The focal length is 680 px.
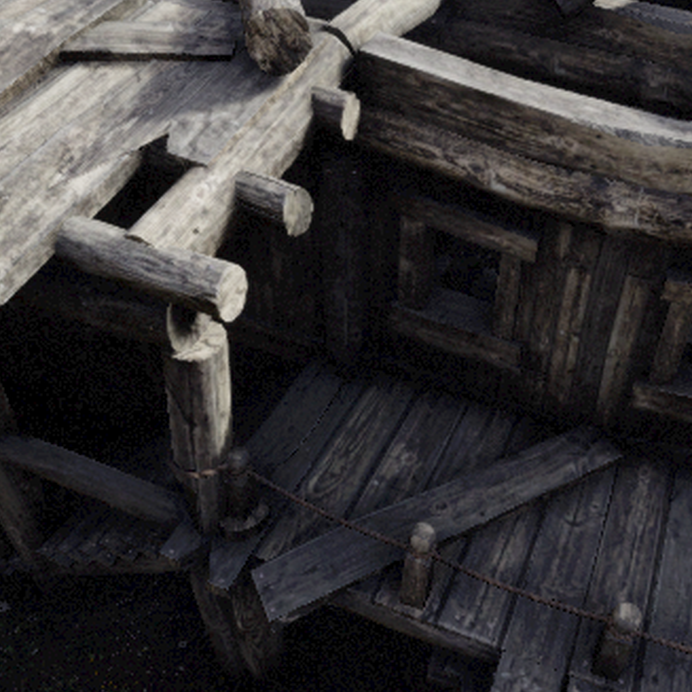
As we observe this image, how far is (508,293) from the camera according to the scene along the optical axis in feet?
19.1

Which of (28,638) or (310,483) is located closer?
(310,483)

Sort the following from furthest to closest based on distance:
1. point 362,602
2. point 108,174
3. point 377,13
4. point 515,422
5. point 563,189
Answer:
point 515,422
point 377,13
point 362,602
point 563,189
point 108,174

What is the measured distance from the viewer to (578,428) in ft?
20.4

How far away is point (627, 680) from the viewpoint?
185 inches

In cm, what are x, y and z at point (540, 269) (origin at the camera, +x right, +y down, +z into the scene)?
(170, -65, 562)

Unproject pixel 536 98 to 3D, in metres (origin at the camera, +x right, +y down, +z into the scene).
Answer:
(1.44, -1.84, 4.90)

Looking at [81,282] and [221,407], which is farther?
[221,407]

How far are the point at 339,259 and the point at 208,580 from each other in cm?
293

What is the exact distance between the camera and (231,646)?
6919 millimetres

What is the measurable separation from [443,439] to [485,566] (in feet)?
4.45

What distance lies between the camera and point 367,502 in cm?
592

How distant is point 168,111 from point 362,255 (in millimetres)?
2134

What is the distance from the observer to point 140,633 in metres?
7.93

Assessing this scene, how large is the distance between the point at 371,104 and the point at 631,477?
159 inches

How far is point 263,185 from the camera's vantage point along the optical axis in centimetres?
441

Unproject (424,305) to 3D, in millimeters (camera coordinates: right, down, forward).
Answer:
(793, -381, 6477)

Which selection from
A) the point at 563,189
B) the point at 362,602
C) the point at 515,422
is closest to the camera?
the point at 563,189

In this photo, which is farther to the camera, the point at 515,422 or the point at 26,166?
the point at 515,422

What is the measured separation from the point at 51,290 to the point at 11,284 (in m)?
0.68

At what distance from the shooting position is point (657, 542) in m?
5.48

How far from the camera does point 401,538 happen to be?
5.56 m

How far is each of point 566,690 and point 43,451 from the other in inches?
188
